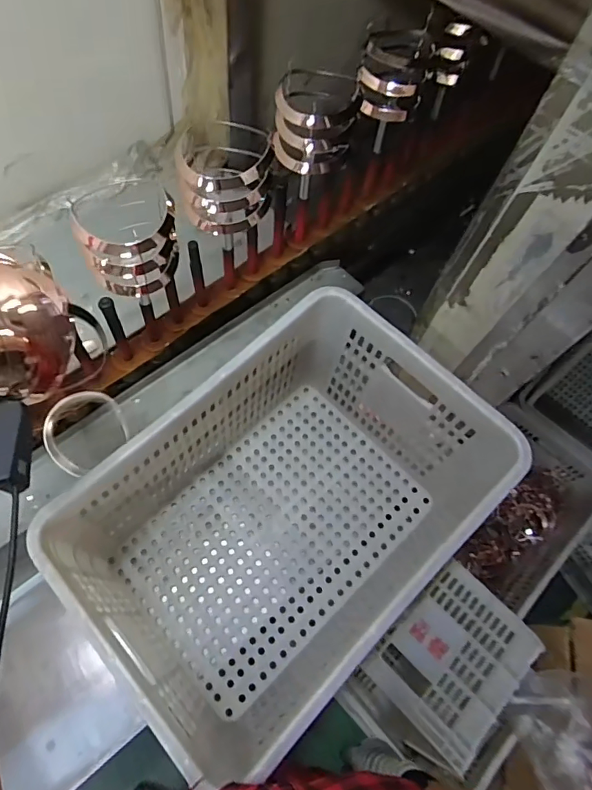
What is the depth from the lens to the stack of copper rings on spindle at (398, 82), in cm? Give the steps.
Edges: (393, 30), (393, 123)
Actual size across the line of sight ≈ 13.4 cm
Apparent size = 123 - 30 = 93 px
Focal length ≈ 480 px
Distance from the camera = focal length × actual size / apparent size = 480 × 13.4 / 93 = 69.2 cm
